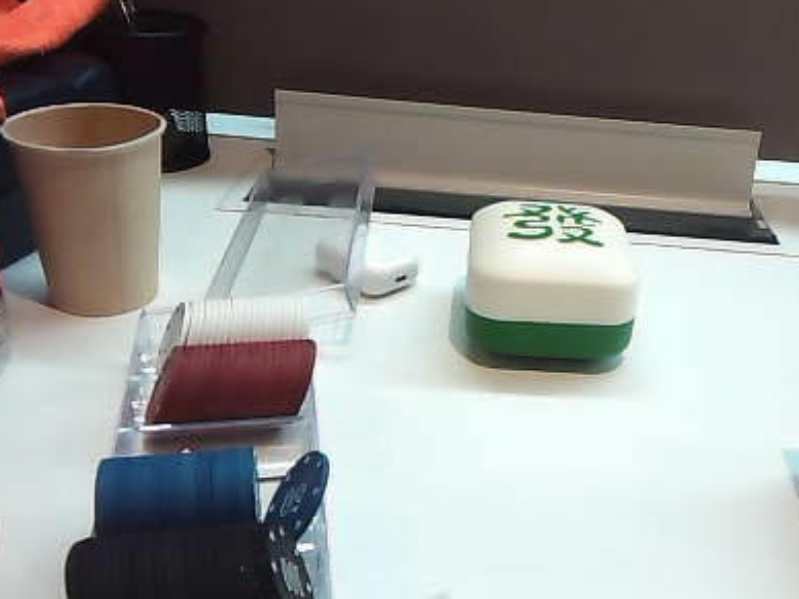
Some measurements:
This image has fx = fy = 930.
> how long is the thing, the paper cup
10.8 centimetres
